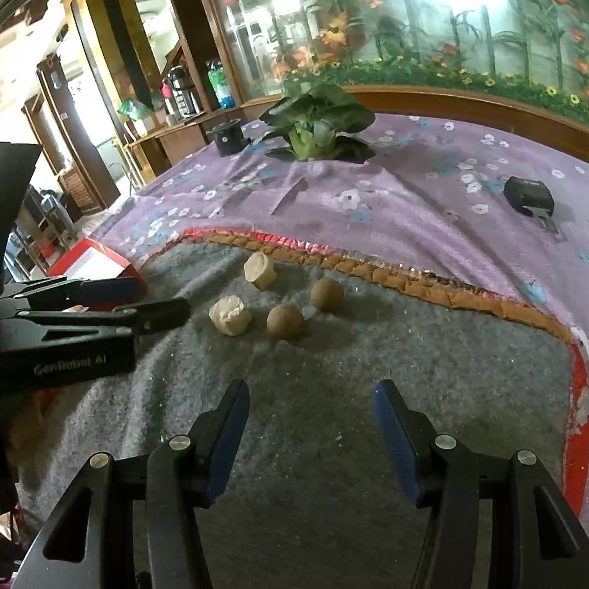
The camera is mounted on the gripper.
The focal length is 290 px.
Query: Does the round brown fruit located at 326,295 measure less than 1 cm from side to side?
Result: Nope.
Query: Range to the round brown fruit located at 326,295 in centimeters? Digits only.
Result: 17.3
Query: In this picture, how far from the camera is the purple flowered cloth in centimeters? Digits only.
Result: 21.2
